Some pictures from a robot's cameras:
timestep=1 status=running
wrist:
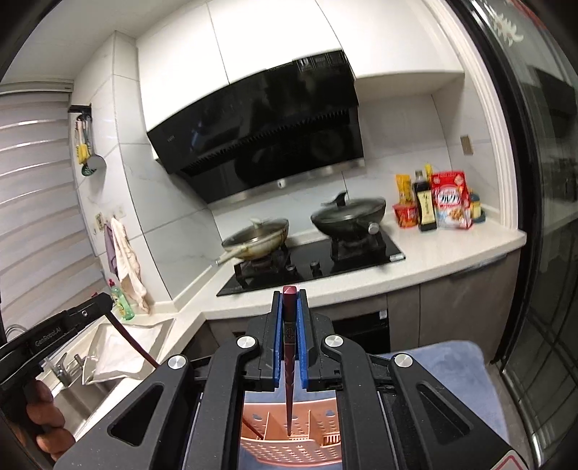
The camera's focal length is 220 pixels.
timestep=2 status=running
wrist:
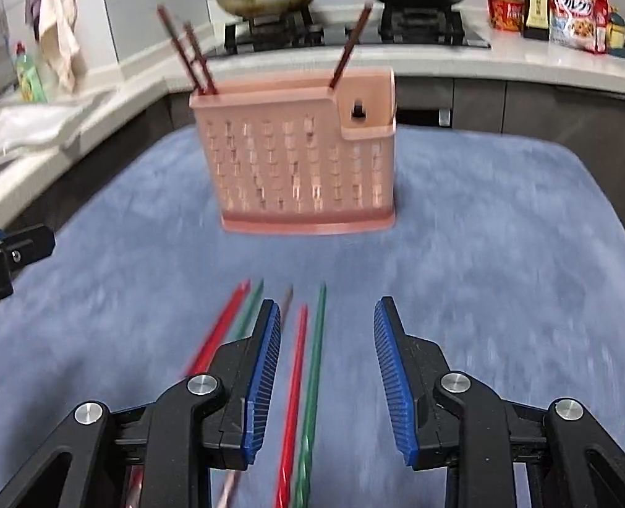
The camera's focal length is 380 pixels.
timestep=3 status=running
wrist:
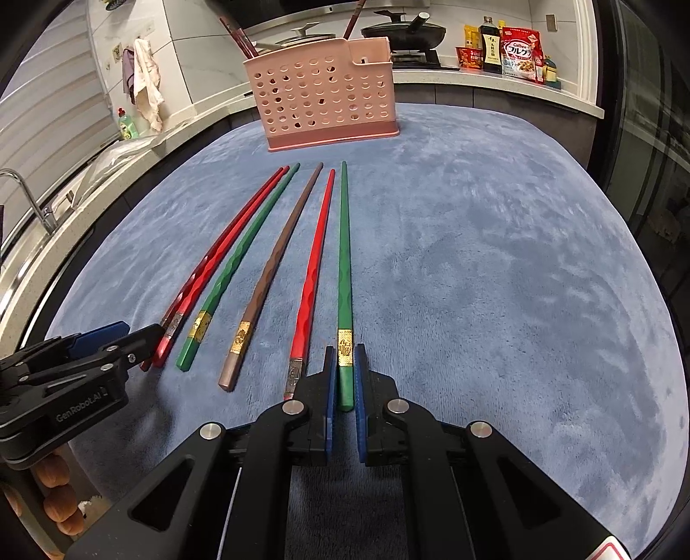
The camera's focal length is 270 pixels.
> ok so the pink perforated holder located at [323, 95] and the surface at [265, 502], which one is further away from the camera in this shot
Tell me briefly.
The pink perforated holder located at [323, 95], by depth.
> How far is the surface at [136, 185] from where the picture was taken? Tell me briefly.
Somewhere near 17.3 inches.
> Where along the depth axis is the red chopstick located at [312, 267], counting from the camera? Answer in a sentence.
I'd estimate 6.5 inches.
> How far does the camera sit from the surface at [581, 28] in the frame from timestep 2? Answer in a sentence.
The surface at [581, 28] in the frame from timestep 2 sits about 28.5 inches away.
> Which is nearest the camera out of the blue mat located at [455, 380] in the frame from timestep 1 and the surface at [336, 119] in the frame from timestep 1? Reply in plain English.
Closer: the blue mat located at [455, 380] in the frame from timestep 1
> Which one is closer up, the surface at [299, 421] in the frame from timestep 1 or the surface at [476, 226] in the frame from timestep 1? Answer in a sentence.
Pretty sure it's the surface at [299, 421] in the frame from timestep 1.
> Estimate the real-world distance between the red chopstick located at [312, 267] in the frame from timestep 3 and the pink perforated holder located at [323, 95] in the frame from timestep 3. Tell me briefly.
Roughly 9.9 inches in a straight line.
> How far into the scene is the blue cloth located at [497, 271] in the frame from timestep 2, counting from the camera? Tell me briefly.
Approximately 12.6 inches.
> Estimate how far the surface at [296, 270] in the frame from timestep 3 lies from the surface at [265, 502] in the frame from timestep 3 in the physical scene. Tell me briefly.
Roughly 5.6 inches in a straight line.
